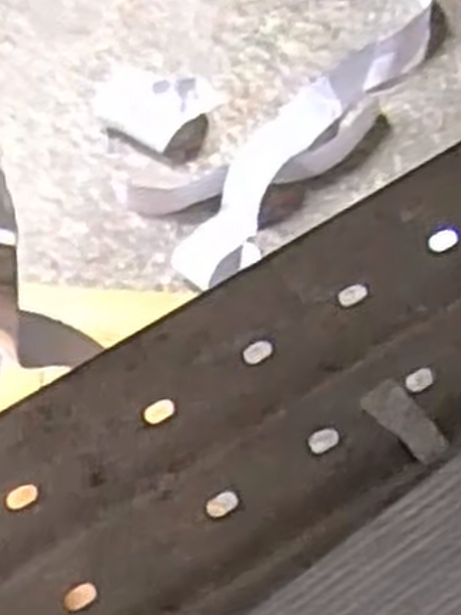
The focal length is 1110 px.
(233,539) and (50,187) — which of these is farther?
(50,187)

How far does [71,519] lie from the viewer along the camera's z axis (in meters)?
0.55

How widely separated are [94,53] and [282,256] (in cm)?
78.8

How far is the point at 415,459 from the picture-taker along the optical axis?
0.55m

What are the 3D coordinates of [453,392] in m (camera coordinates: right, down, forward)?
(0.114, 0.044, 0.570)

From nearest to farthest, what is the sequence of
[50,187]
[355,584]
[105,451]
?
[355,584] < [105,451] < [50,187]

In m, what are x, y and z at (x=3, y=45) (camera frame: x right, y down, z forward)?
(-0.273, -0.314, 1.353)

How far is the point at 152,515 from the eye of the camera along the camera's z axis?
54.3 centimetres

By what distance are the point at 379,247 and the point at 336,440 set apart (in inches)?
4.52

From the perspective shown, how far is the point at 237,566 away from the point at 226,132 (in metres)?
0.80

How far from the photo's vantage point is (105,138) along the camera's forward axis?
1253 millimetres

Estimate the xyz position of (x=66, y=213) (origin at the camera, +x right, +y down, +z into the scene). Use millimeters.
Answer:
(-177, -101, 1210)

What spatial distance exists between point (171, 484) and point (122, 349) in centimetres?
7.9

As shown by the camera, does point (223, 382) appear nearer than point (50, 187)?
Yes

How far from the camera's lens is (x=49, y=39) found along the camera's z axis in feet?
4.41

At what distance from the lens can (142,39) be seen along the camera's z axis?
1323mm

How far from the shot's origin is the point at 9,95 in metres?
1.31

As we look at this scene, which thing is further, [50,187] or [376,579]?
[50,187]

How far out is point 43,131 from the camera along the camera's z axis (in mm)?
1281

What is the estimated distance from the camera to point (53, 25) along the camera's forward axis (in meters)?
1.35

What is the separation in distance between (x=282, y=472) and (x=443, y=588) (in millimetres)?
100

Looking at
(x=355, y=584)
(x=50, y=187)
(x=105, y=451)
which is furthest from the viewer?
(x=50, y=187)

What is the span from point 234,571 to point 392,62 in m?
0.86
